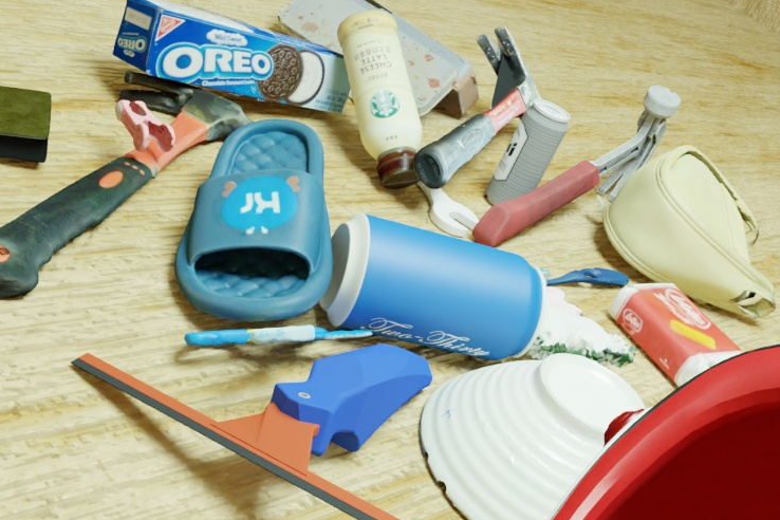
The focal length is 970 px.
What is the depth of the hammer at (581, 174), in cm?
95.7
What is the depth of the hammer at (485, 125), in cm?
96.1
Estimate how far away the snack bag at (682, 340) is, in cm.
82.4
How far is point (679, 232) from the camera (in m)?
0.95
